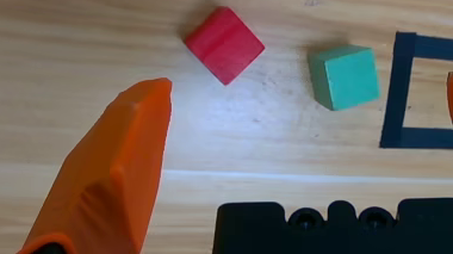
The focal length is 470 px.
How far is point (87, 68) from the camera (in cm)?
34.1
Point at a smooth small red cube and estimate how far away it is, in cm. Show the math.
Position in the image: (224, 44)
Edge pixels: (204, 23), (246, 67)
Size in pixels = √((246 - 204)² + (67 - 23)²) = 61 px
Real size ≈ 4.2 cm
Distance = focal length × real size / size in pixels = 470 × 4.2 / 61 = 32.4 cm
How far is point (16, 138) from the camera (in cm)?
33.4
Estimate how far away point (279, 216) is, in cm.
7.9
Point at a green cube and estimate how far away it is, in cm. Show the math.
Position in the image: (343, 72)
Edge pixels: (313, 83), (375, 72)
Size in pixels = √((375 - 313)² + (83 - 72)²) = 63 px
Real size ≈ 4.9 cm
Distance = focal length × real size / size in pixels = 470 × 4.9 / 63 = 36.6 cm
